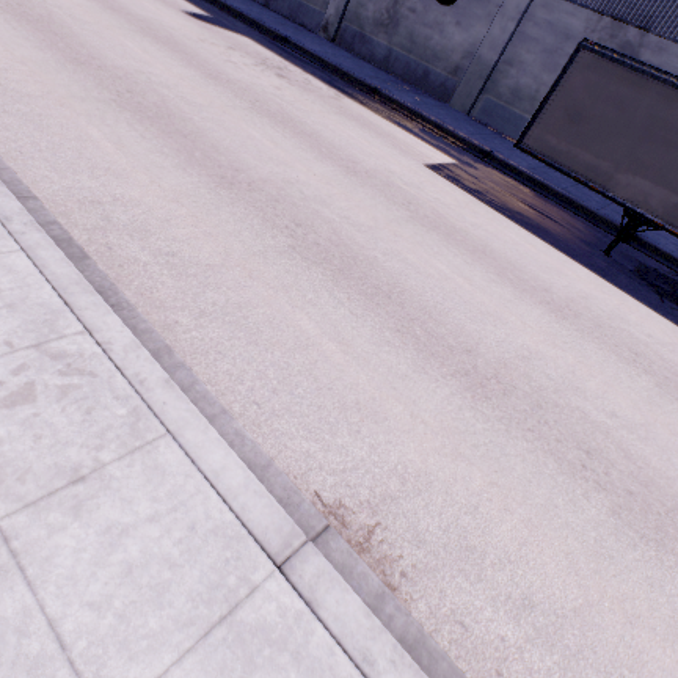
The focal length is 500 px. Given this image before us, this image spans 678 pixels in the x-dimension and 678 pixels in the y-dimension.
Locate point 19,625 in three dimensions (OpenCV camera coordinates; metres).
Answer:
(-1.69, 1.49, 2.62)

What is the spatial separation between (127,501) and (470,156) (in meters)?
16.1

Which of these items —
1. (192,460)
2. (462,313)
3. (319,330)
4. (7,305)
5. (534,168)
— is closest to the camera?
(192,460)

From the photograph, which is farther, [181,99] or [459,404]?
[181,99]

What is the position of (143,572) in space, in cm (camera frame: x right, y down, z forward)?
(-120, 140, 308)

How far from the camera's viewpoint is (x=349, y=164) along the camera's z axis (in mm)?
11248

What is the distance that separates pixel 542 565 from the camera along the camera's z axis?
4886 millimetres

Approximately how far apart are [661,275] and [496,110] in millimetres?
10373

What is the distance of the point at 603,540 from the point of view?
5.48 metres

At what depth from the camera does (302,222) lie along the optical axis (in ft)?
26.5

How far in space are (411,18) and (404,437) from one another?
2217 centimetres

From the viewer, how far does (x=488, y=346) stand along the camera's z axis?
295 inches

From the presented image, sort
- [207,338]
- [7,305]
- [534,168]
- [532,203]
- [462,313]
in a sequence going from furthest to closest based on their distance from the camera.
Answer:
[534,168] → [532,203] → [462,313] → [207,338] → [7,305]

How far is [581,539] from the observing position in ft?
17.6

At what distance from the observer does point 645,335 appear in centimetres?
1027

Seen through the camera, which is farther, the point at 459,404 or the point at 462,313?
the point at 462,313

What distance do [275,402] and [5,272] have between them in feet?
9.17

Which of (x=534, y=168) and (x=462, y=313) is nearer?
(x=462, y=313)

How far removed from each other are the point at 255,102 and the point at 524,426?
10016 millimetres

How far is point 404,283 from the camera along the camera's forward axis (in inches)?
311

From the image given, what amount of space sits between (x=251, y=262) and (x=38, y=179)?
2.97 m

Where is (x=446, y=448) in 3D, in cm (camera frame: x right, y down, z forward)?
(107, 110, 550)

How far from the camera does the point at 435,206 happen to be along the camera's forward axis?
1131cm
